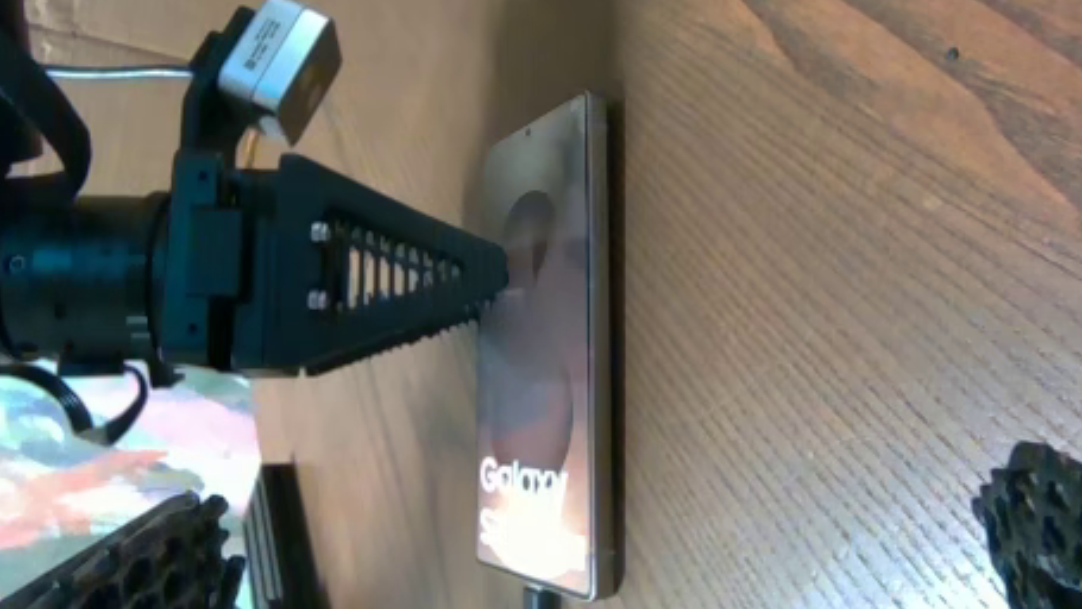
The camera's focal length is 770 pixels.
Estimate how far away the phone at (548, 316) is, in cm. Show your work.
Physical size ≈ 15.7 cm
Endpoints: (548, 115), (548, 586)
Size in the image = 586 − 115 = 471 px
Depth = focal length × physical size / size in the image = 770 × 15.7 / 471 = 25.7 cm
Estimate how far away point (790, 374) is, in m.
0.185
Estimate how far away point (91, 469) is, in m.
0.918
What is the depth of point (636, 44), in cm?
25.3
